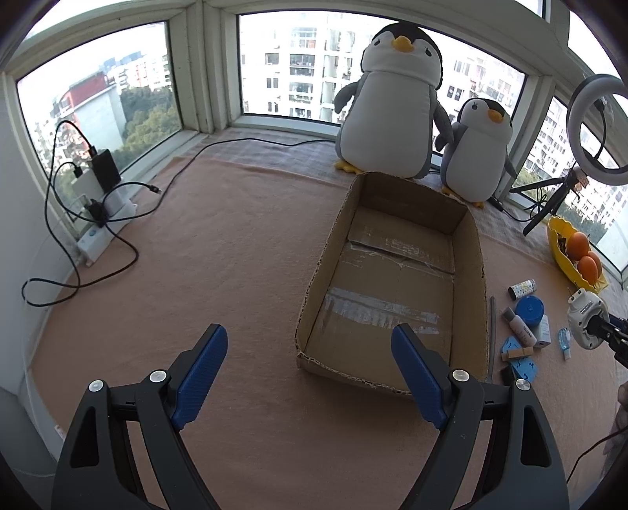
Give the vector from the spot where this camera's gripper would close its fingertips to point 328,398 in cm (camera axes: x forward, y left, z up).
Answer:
(6.6, -1.7, -9.1)

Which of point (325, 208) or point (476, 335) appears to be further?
point (325, 208)

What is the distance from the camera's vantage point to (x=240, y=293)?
0.842ft

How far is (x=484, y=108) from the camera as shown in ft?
0.861

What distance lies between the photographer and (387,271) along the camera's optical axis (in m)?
0.280

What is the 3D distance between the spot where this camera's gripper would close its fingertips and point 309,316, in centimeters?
7.5

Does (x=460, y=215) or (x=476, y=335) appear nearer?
(x=476, y=335)

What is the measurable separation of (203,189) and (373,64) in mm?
350

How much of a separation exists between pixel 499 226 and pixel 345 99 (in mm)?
382

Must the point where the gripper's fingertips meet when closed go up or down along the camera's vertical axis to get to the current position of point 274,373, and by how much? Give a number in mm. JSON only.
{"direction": "down", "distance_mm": 70}

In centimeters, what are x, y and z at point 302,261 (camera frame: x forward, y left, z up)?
(28.7, 0.8, 0.0)

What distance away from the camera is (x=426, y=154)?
1.175 feet

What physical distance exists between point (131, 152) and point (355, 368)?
553 millimetres

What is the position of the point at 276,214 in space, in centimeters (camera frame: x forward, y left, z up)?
(33.4, 4.6, 6.7)

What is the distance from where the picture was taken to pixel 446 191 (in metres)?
0.401

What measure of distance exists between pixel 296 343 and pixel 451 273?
0.233 metres

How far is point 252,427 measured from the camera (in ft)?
0.571

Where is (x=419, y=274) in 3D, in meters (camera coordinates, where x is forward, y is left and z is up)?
(0.279, -0.136, -0.016)

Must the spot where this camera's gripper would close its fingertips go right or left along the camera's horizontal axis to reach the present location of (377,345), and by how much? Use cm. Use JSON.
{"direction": "right", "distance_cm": 6.8}

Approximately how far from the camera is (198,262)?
277 mm

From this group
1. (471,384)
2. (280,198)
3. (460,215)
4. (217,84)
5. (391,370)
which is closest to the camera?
(471,384)

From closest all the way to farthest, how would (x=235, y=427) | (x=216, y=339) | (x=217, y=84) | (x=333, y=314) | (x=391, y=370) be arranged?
(x=216, y=339) → (x=235, y=427) → (x=391, y=370) → (x=333, y=314) → (x=217, y=84)

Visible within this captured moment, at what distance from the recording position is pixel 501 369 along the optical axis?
20.4 cm

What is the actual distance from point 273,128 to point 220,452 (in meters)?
0.599

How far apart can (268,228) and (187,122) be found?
41.7 cm

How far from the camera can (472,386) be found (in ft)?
0.199

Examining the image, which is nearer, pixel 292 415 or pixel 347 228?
pixel 292 415
